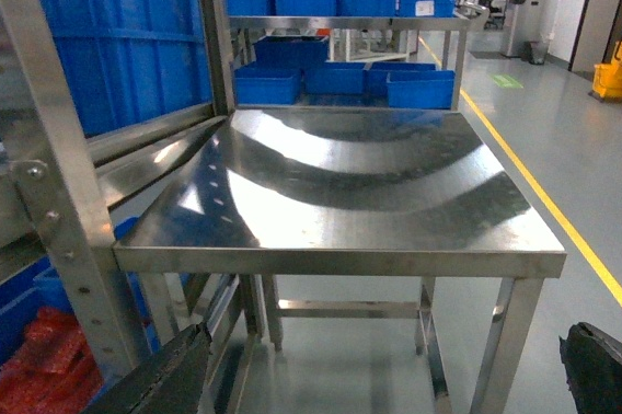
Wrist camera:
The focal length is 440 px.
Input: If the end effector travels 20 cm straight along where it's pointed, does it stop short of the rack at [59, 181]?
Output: yes
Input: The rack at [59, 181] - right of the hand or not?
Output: no
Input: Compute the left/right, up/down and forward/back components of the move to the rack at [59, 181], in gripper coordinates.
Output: left: 29.1 cm, down: 9.5 cm, forward: 31.7 cm
